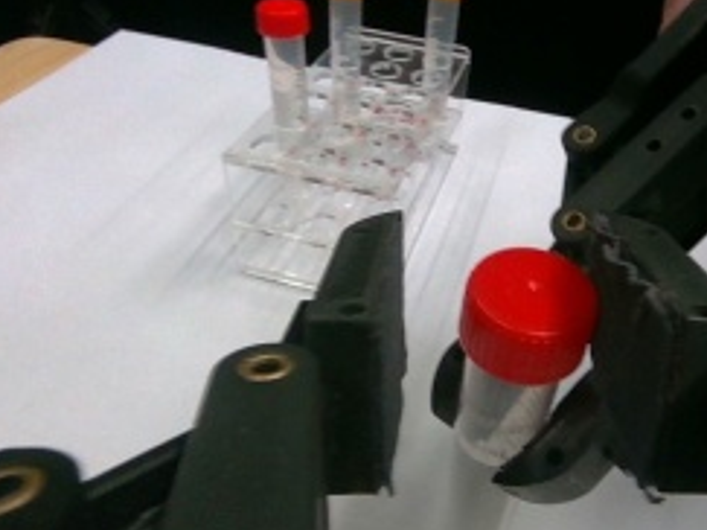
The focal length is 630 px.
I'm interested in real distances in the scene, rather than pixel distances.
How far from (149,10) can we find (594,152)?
128.1 cm

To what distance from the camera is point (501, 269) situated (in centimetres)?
9.9

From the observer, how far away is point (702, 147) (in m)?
0.13

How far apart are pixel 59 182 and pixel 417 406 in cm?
25.6

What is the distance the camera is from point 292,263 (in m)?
0.34

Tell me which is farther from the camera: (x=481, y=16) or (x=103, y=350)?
(x=481, y=16)

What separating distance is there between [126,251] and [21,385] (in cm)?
8.7

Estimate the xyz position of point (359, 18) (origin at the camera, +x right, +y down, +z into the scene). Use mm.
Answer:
(4, -134, 343)

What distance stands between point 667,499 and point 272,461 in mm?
235

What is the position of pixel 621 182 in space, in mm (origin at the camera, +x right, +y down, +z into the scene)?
(57, -18, 128)

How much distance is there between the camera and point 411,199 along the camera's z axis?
374 mm

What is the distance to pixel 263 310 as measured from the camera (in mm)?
317

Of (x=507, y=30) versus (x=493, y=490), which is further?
(x=507, y=30)

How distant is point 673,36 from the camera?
0.441ft

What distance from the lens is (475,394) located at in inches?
4.13

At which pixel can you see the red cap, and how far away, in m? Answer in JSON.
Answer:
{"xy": [528, 318], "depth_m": 0.092}

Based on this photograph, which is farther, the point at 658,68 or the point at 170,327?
the point at 170,327

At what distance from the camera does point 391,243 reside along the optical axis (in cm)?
10.0
